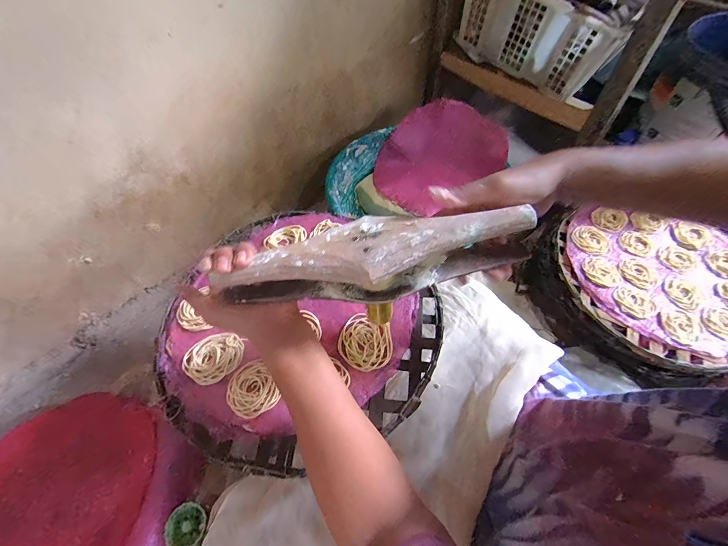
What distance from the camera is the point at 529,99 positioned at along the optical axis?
78.8cm

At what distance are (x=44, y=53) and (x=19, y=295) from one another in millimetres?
419

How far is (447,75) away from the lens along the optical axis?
0.933 metres

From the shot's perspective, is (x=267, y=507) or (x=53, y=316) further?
(x=53, y=316)

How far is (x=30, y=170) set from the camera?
0.507m

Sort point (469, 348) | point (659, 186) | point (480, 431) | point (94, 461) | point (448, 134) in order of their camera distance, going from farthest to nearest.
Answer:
1. point (448, 134)
2. point (94, 461)
3. point (469, 348)
4. point (480, 431)
5. point (659, 186)

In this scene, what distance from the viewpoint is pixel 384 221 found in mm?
299

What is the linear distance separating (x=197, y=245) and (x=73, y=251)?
8.94 inches

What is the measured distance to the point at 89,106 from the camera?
51.3cm

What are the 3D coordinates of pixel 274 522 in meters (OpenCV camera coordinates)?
(-0.115, 0.322, 0.415)

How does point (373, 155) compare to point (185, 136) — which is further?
point (373, 155)

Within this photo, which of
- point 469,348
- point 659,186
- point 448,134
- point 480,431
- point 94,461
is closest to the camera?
point 659,186

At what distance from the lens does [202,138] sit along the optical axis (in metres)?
0.653

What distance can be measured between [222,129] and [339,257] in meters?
0.554

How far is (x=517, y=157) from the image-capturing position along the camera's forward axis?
1099 millimetres

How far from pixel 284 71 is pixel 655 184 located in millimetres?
693

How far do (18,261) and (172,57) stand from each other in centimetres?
44.3

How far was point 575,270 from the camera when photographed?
2.140ft

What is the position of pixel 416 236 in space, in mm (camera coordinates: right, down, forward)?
(46, -32, 282)

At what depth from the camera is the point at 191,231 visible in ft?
2.492

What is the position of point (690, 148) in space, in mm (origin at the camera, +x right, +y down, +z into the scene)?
(298, -114, 292)

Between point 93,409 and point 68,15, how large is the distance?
2.271 ft

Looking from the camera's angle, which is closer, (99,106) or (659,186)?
(659,186)
